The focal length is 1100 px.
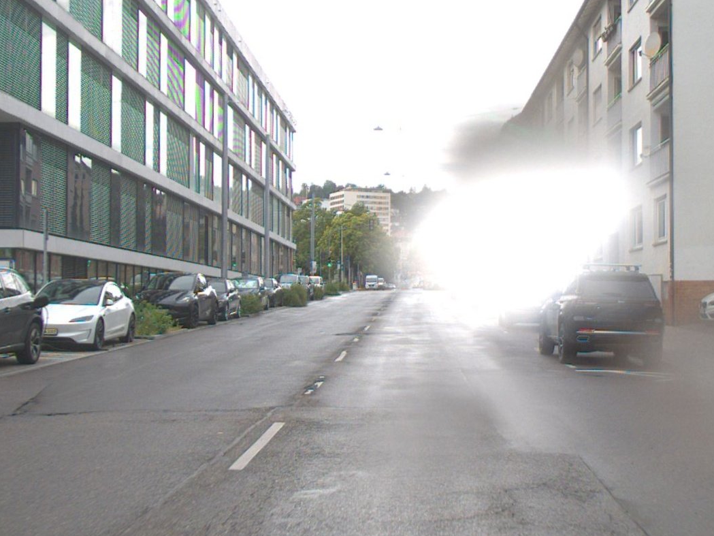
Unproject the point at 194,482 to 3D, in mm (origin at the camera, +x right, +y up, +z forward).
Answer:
(-1336, -1680, 9122)

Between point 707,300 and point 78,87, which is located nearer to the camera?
point 707,300

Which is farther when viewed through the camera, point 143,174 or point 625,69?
point 143,174

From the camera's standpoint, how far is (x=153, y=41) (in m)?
50.2

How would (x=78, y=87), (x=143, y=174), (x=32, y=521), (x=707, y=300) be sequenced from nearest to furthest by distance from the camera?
(x=32, y=521) < (x=707, y=300) < (x=78, y=87) < (x=143, y=174)

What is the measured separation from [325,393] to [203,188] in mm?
46349

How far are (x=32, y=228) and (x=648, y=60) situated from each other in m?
20.5

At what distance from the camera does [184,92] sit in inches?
2242

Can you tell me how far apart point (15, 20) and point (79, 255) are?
8310mm

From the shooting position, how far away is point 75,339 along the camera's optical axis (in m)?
23.3

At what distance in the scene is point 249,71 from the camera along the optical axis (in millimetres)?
78726

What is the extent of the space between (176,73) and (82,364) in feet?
116

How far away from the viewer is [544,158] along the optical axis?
65.0 meters

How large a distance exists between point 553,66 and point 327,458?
49116 mm

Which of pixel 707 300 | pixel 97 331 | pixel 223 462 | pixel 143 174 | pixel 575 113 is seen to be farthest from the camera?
pixel 575 113

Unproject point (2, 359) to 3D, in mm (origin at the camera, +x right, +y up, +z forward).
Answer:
(-5823, -1440, 18411)

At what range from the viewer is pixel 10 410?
14622 millimetres

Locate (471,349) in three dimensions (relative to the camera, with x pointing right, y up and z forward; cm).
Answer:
(271, -184, 2580)

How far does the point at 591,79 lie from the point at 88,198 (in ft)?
72.7

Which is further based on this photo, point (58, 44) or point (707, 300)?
point (58, 44)

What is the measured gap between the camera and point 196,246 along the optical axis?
59.8 metres

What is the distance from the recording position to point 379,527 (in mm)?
7441

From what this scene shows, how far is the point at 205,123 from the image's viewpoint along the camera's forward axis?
62513 mm
